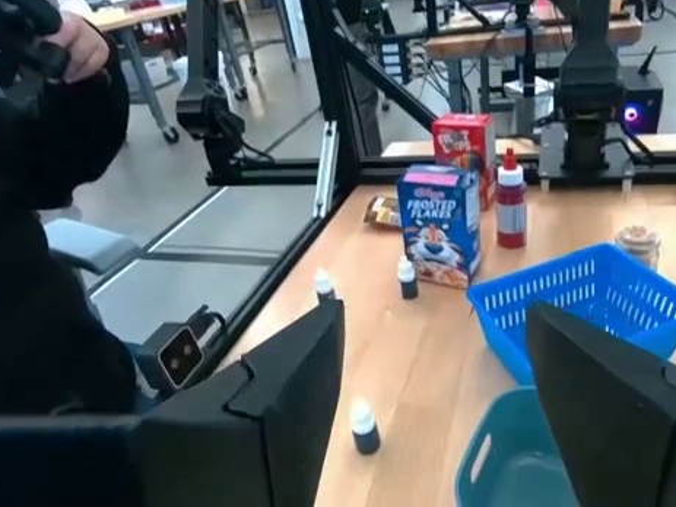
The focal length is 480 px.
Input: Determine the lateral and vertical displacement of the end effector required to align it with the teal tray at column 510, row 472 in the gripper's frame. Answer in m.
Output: It's 0.066 m right and 0.203 m down in the gripper's frame.
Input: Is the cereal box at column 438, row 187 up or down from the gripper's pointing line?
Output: Go down.
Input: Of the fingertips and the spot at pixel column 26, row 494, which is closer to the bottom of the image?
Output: The spot at pixel column 26, row 494 is nearer the bottom of the image than the fingertips.
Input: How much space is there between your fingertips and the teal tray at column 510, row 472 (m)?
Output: The gap is 0.260 m.
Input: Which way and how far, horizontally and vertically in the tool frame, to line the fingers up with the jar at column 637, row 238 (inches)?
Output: To center the jar at column 637, row 238 on the tool axis, the gripper moves 8.5 in right and 3.9 in down.
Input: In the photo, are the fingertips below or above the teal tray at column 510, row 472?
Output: The fingertips appear above the teal tray at column 510, row 472 in the photo.
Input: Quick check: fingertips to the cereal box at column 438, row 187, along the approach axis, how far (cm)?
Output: About 35.2 cm, forward only.
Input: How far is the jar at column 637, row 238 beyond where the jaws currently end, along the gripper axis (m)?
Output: Still 0.323 m.
